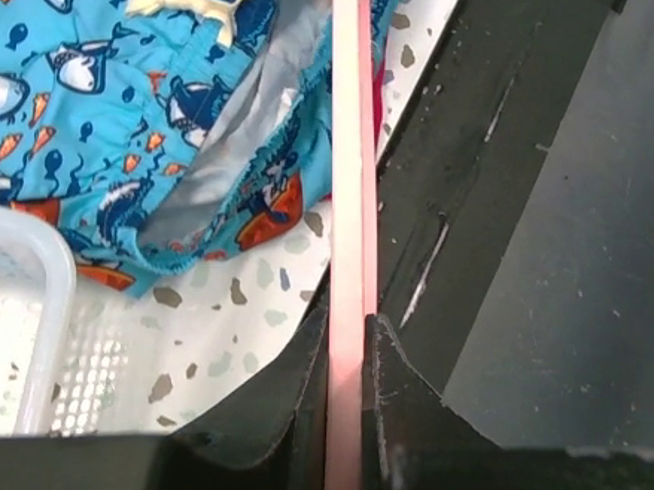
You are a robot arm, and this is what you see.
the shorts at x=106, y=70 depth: 37.4 cm
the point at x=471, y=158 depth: 44.1 cm
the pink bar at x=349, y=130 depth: 13.8 cm
